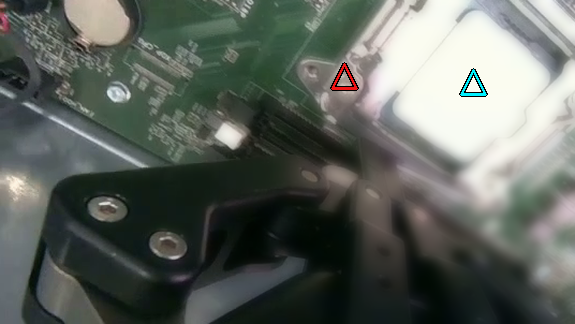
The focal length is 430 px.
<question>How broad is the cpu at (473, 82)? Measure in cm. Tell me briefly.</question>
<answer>4.4 cm, roughly.</answer>
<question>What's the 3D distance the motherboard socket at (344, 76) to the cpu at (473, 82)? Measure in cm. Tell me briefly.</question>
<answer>~4.4 cm</answer>
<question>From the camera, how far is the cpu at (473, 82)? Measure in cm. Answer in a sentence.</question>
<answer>It's 14.4 cm away.</answer>
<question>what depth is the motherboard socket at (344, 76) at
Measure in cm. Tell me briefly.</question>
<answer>Around 14.5 cm.</answer>
